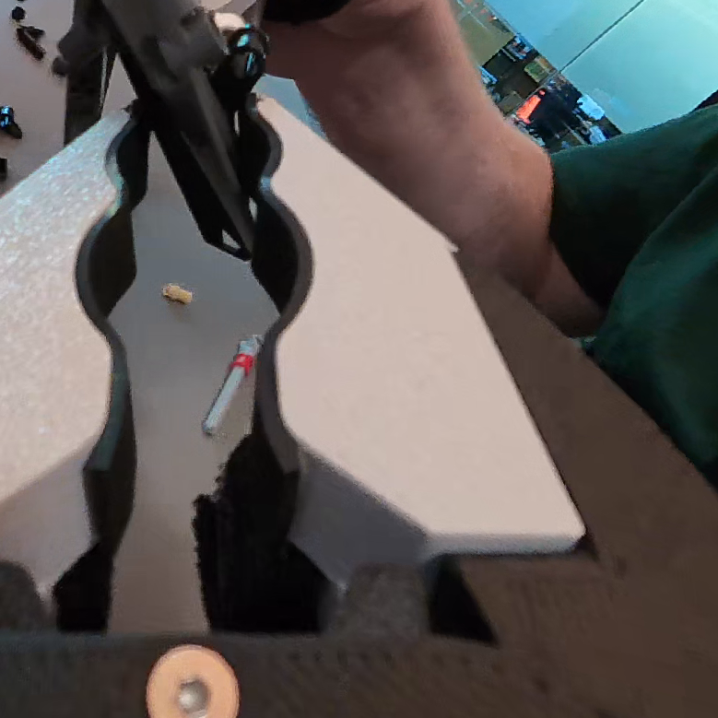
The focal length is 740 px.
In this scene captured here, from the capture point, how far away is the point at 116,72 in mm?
373

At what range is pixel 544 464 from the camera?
0.255 feet

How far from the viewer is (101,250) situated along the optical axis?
9.2cm

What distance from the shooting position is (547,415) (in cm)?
8.2

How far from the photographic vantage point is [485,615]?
0.221ft

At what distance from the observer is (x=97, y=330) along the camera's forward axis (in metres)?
0.08
